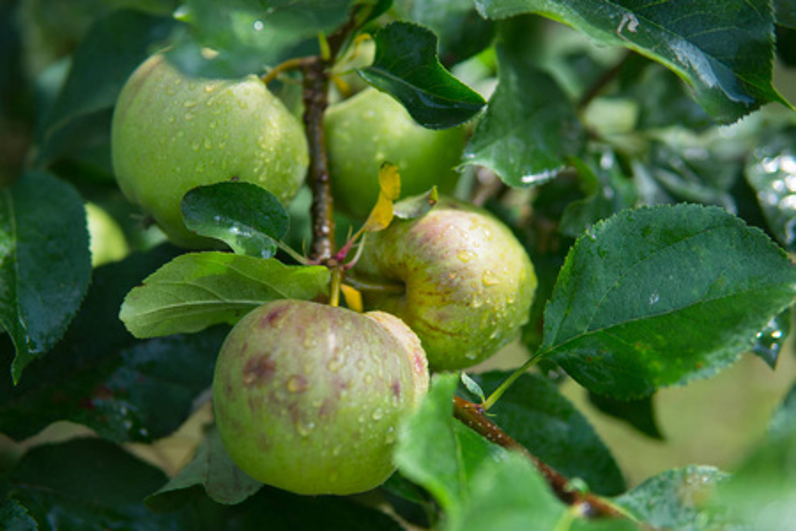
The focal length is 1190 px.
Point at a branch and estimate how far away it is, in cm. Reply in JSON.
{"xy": [319, 140], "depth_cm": 44.9}
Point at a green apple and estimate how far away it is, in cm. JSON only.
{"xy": [317, 395], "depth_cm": 35.9}
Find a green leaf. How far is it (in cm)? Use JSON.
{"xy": [214, 292], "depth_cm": 40.3}
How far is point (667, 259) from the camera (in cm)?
39.7
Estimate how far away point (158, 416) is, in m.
0.469
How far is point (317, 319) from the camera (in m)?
0.372
